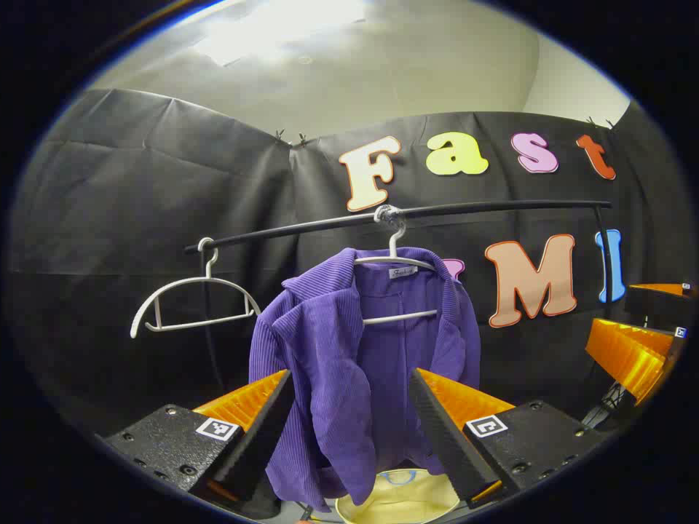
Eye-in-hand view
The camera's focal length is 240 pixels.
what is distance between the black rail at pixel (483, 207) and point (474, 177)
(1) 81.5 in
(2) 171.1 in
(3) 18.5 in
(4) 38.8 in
3
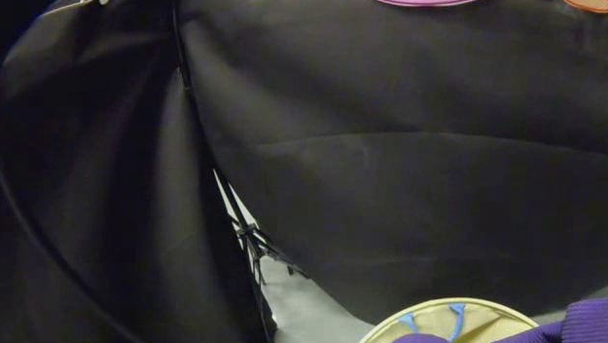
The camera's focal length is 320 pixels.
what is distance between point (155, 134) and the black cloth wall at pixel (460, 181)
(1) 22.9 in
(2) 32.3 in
1
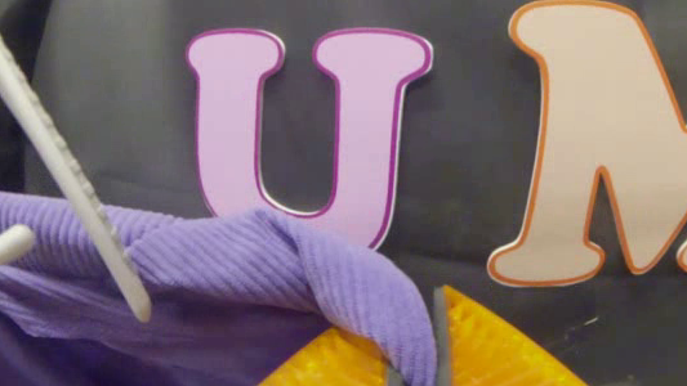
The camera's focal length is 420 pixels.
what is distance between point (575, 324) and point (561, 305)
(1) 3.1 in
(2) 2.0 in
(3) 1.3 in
3
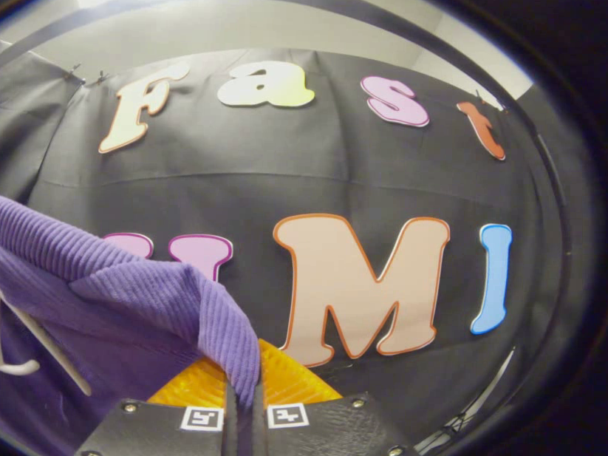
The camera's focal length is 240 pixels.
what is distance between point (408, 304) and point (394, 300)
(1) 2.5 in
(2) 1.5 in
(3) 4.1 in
2
